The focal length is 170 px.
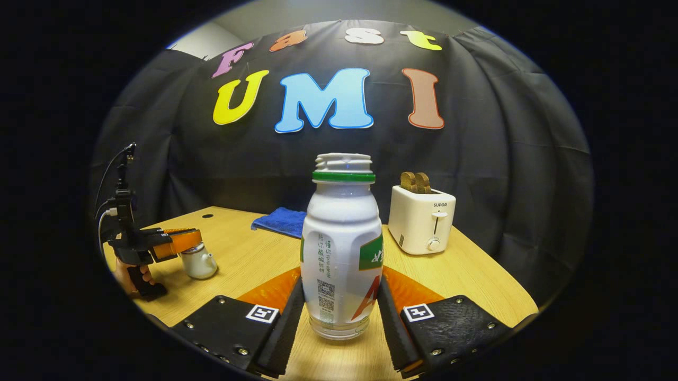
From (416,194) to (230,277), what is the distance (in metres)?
0.45

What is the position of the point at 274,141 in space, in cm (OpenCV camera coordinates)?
(-24.4, -22.7, 56.8)

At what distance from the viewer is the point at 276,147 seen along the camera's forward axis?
0.57m

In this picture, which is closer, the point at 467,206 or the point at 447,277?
the point at 447,277

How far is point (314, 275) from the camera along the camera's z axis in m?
0.09

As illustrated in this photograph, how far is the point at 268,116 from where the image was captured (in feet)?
1.79

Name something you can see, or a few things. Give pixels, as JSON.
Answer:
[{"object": "white water bottle", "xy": [342, 248]}, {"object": "small white teapot", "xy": [199, 263]}]

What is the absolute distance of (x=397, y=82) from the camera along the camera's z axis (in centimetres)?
47.1

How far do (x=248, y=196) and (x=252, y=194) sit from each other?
1.06 inches

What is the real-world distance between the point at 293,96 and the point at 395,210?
580mm

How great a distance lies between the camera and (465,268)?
0.898ft

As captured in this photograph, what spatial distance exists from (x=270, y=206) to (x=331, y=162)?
0.63 m

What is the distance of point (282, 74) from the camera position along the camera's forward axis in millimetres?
503

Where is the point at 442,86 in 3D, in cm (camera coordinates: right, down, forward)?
(41.8, -50.1, 45.1)

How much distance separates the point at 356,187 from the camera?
0.296 feet

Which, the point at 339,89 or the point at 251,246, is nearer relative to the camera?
the point at 251,246

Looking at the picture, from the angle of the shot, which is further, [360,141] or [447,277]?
[360,141]

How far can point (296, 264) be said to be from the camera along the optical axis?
334 mm
